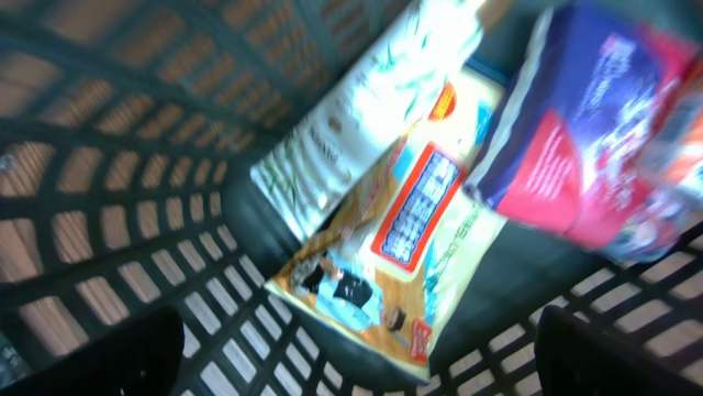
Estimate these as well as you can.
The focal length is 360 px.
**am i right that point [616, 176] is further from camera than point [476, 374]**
No

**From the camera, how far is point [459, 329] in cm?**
29.3 cm

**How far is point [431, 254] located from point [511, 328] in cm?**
9.0 cm

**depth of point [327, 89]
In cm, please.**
27.5 cm

